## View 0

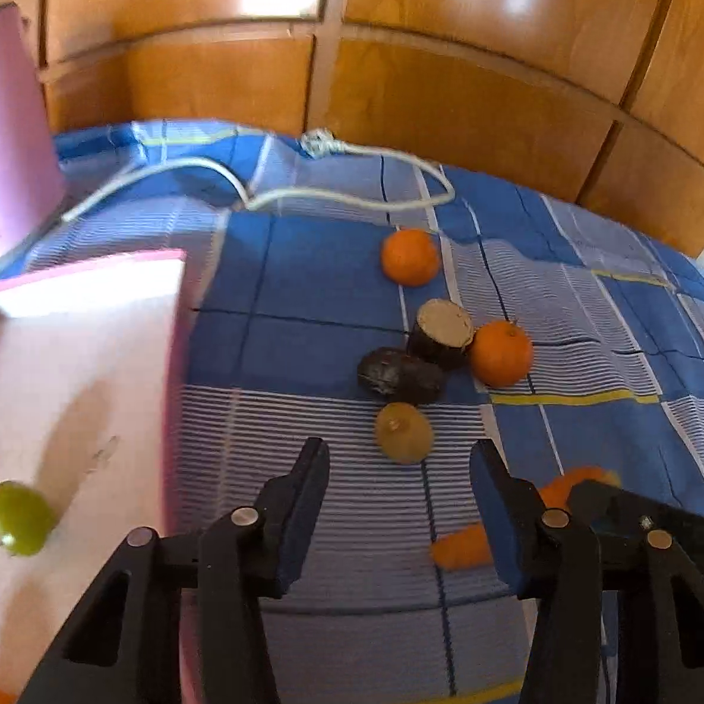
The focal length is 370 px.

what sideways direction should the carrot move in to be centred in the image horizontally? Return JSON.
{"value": "left"}
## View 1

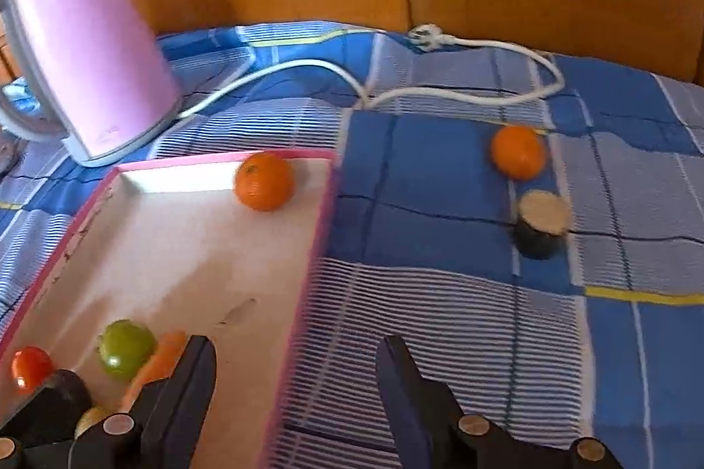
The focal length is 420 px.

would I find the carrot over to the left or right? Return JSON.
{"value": "left"}
